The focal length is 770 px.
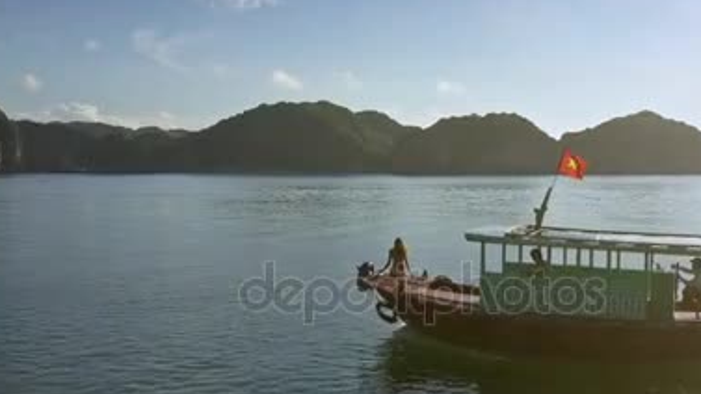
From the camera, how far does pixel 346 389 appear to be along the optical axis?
23.7 meters

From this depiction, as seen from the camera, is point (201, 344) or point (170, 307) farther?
point (170, 307)

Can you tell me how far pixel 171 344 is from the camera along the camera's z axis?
29080 mm

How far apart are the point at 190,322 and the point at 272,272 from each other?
15723 mm

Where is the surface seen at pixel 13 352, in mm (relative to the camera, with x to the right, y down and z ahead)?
(-11611, 5382, 28245)

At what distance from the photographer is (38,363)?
87.6 feet

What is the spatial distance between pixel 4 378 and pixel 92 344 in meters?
4.31

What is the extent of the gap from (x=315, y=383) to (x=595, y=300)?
31.2 ft

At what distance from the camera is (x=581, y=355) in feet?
83.0

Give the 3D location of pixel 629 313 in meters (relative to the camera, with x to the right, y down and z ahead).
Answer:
(9.11, 3.81, 24.68)

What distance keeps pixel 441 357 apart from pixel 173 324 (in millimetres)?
11702

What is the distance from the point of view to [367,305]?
1444 inches

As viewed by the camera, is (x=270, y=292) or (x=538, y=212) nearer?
(x=538, y=212)

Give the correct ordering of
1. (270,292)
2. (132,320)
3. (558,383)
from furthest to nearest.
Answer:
(270,292)
(132,320)
(558,383)

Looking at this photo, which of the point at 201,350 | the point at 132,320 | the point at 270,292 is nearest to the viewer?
the point at 201,350

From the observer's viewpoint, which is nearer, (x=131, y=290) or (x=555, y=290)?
(x=555, y=290)

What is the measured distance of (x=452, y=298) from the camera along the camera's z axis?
91.1 ft

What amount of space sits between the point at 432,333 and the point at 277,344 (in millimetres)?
5735

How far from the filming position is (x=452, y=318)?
87.7 feet

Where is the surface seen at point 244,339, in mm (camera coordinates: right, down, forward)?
(-3965, 5391, 29995)

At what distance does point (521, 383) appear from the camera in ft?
78.5

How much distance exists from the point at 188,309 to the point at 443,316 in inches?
547

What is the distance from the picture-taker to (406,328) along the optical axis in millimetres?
30885
